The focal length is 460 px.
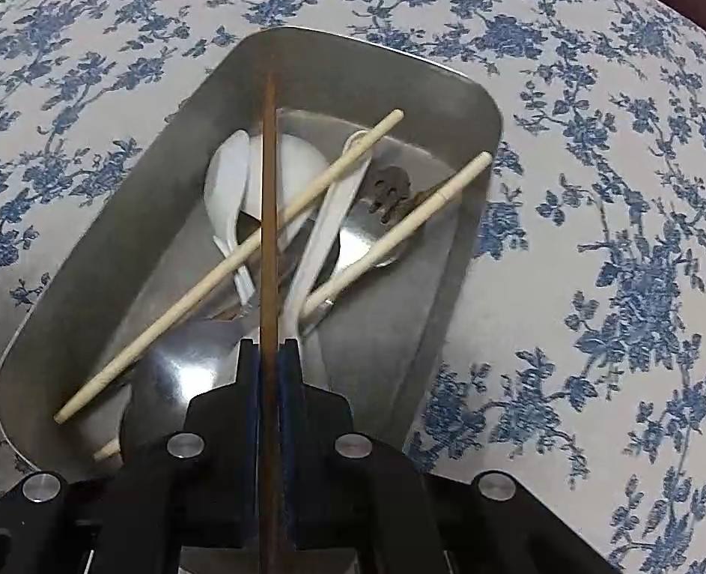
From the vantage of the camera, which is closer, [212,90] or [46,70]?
[212,90]

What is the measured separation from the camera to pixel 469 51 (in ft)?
0.918

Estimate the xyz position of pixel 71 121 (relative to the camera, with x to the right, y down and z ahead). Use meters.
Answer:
(-0.165, -0.097, 0.224)

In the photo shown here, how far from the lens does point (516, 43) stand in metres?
0.291

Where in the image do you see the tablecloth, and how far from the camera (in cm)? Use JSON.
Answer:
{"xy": [644, 223], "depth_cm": 23.1}

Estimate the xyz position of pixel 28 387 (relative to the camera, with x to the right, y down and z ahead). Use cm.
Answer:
(-10.6, 3.7, 12.5)

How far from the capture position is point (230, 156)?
18.6 centimetres

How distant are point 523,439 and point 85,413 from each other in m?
0.179

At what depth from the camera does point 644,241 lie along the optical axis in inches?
8.90

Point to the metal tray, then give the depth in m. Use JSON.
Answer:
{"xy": [457, 261], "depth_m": 0.197}

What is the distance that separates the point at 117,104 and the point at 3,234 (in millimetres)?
104

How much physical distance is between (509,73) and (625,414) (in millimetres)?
219

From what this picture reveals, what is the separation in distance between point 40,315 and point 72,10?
12.20 inches

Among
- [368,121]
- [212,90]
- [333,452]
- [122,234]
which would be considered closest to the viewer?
[333,452]

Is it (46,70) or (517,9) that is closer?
(46,70)

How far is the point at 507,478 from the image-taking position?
75mm

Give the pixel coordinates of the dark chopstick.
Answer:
[267,216]

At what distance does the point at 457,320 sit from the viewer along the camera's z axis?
7.72 inches

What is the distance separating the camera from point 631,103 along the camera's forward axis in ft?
0.917

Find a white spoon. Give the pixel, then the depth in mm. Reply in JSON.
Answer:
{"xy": [239, 179], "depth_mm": 182}

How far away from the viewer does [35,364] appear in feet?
0.417
